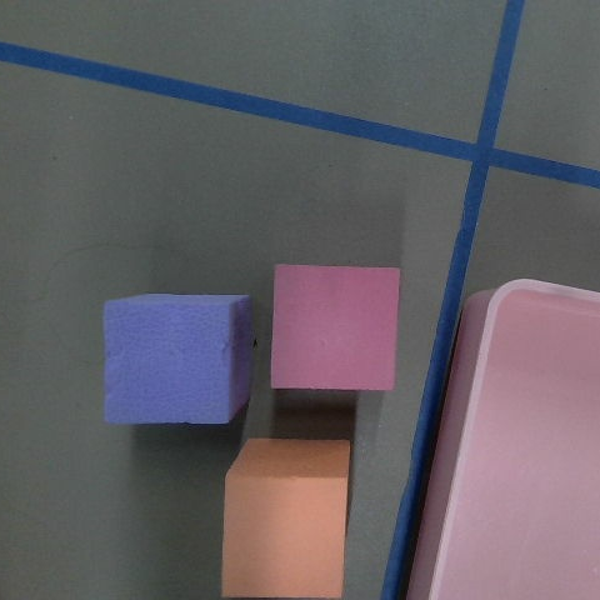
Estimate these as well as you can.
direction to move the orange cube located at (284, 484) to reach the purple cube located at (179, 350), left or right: left
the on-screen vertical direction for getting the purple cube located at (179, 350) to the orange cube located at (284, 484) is down
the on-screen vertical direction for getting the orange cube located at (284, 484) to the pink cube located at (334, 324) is up
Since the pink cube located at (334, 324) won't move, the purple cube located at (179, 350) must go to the right in the image to meet it.
